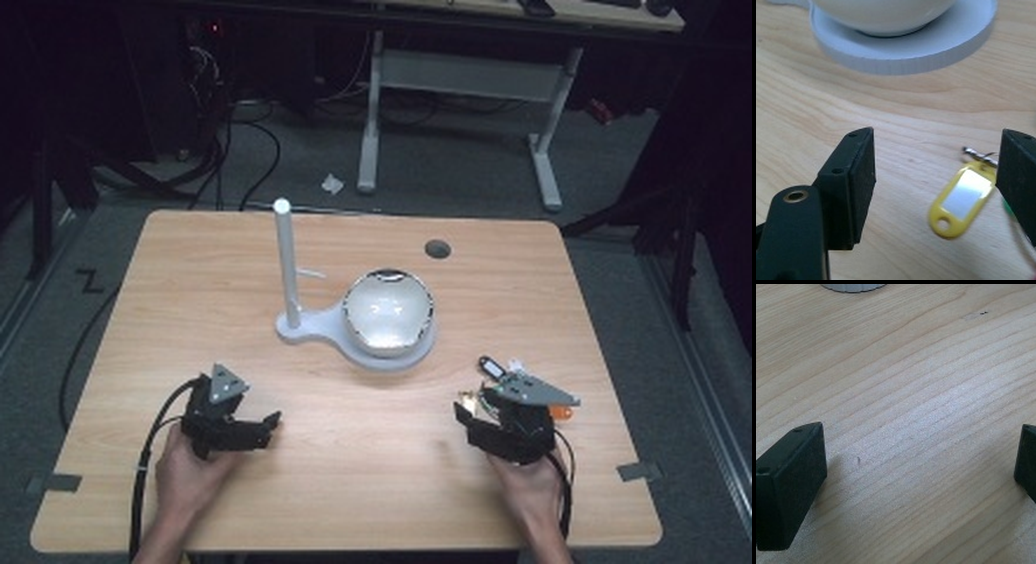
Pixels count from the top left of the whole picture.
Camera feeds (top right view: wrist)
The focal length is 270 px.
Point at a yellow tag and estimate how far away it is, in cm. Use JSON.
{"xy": [959, 197], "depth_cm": 14.8}
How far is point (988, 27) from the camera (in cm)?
22.0
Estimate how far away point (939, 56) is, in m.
0.202
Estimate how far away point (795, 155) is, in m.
0.172
